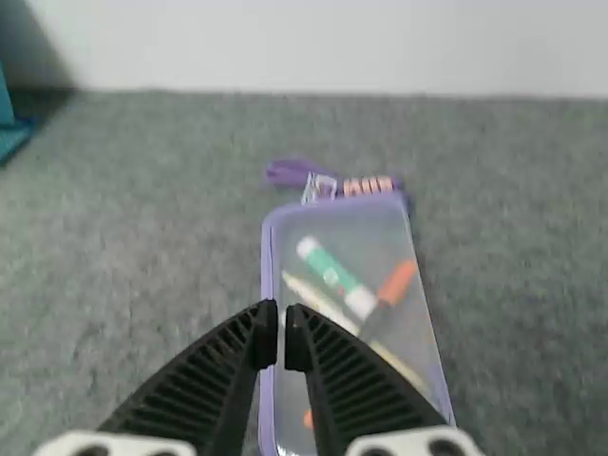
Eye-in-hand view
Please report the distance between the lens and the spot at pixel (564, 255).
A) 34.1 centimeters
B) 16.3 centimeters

A

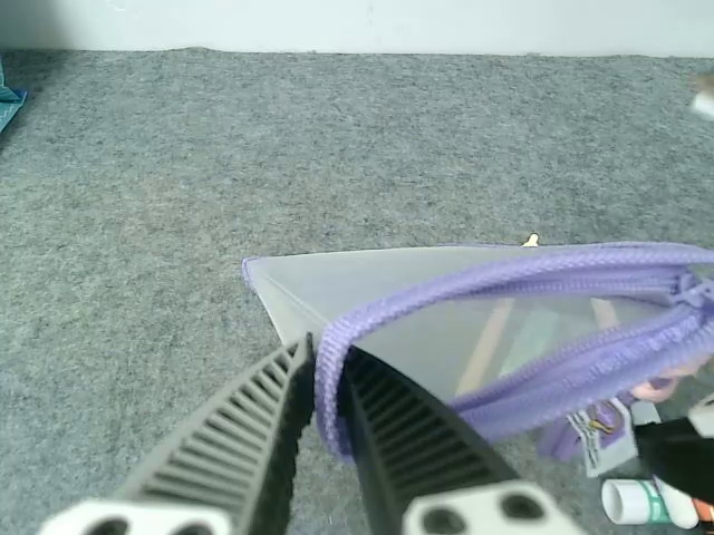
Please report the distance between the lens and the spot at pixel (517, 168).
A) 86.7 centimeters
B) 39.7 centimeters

B

